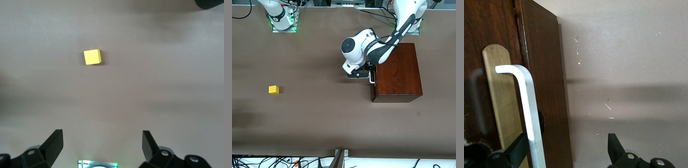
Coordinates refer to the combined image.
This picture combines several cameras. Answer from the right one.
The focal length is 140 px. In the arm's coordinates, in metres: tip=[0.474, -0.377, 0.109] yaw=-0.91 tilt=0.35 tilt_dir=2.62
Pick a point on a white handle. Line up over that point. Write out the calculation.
White handle: at (530, 116)
Spot straight below the gripper: (590, 104)
Offset right in the image ≈ -0.024 m
Offset up in the image ≈ 0.040 m (as if seen from straight overhead; perspective puts the point's pixel below the landing spot)
Image right, in the arm's axes = (cos(yaw), sin(yaw)) = (cos(-0.91), sin(-0.91)) = (0.614, -0.790)
Image up, in the arm's axes = (-sin(yaw), cos(yaw)) = (0.790, 0.614)
Move = offset right × image right + offset up × image up = -0.024 × (0.614, -0.790) + 0.040 × (0.790, 0.614) = (0.017, 0.044) m
Target = tip + move = (0.474, -0.377) + (0.017, 0.044) = (0.491, -0.333) m
Length of the move = √(0.017² + 0.044²) = 0.047 m
Already lined up (within 0.02 m)? 0.047 ≥ 0.02, so no
